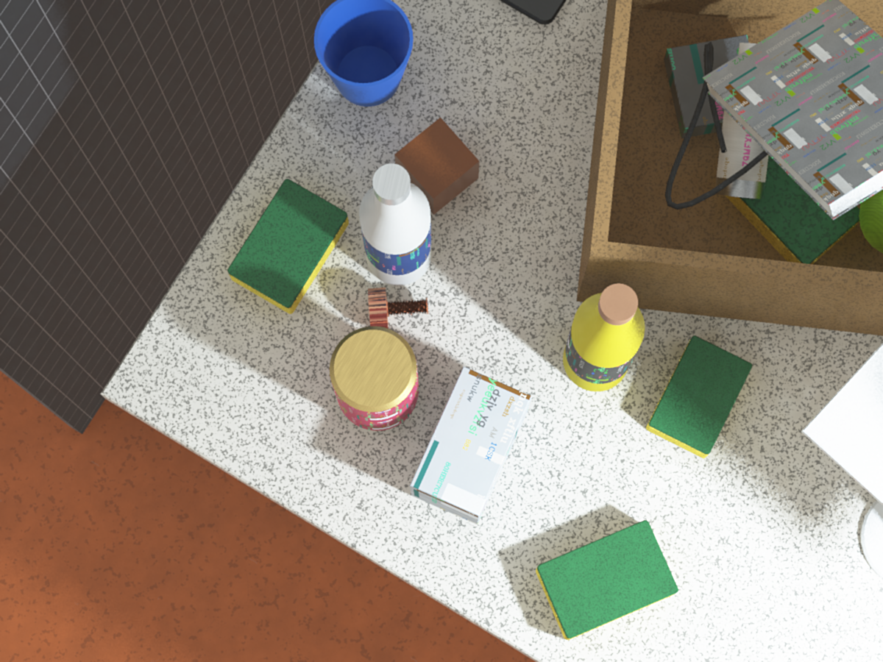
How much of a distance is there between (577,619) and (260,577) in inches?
41.15

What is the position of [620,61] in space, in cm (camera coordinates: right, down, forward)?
(15.0, -22.6, 157.5)

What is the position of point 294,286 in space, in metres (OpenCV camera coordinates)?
(-0.131, -0.040, 1.678)

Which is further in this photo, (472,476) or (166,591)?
(166,591)

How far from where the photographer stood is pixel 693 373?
5.452 feet

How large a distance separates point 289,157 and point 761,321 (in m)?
0.46

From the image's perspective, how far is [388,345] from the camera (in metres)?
1.59

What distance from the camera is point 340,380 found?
1580 millimetres

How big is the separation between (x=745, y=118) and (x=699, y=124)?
0.440ft

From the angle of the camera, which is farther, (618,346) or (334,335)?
(334,335)

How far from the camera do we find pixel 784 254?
1702 millimetres

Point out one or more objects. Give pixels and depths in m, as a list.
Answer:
- can [374, 378]: 1.581 m

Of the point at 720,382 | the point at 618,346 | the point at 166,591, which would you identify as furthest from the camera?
the point at 166,591

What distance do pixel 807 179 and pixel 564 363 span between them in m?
0.29

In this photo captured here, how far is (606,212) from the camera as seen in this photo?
5.078ft

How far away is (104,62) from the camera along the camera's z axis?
192.2 cm

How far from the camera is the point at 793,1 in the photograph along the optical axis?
1.70 meters

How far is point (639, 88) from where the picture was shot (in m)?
1.75
